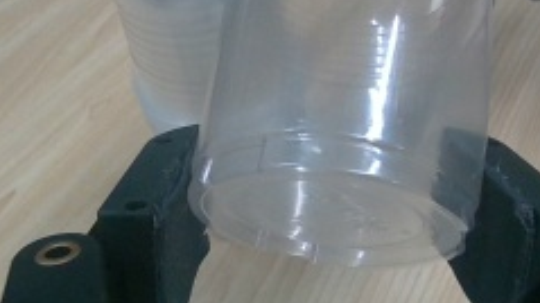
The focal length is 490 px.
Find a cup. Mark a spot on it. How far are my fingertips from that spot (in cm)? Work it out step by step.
Where the fingertips would meet: pixel (320, 178), depth ≈ 11.2 cm
Cup: pixel (340, 152), depth ≈ 7.3 cm
Forward = object depth - fingertip depth = 7.3 - 11.2 = -3.9 cm
Right of the fingertips ≈ -0.1 cm
Down from the fingertips ≈ -0.6 cm
Distance = √(forward² + right² + down²) = √((-3.9)² + (-0.1)² + (-0.6)²) = 3.9 cm
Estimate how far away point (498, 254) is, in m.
0.082
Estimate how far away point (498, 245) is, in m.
0.082
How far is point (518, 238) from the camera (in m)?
0.075
